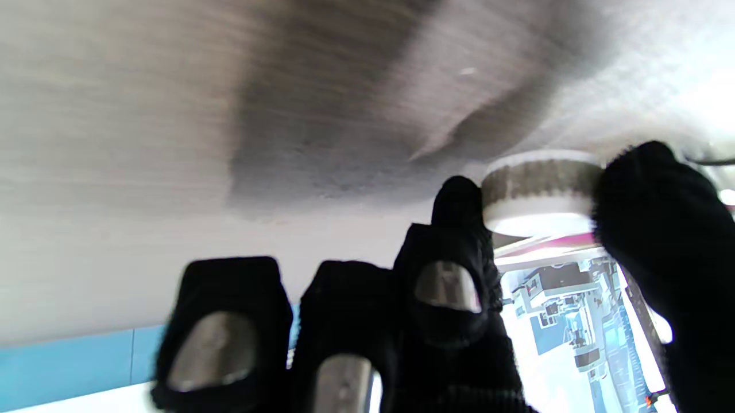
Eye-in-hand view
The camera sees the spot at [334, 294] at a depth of 79 millimeters.
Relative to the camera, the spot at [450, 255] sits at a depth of 82 millimeters.
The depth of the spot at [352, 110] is 63 millimeters.
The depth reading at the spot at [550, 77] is 65 millimeters.
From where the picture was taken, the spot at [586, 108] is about 81 millimeters away.
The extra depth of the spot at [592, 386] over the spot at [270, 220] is 723 millimeters.
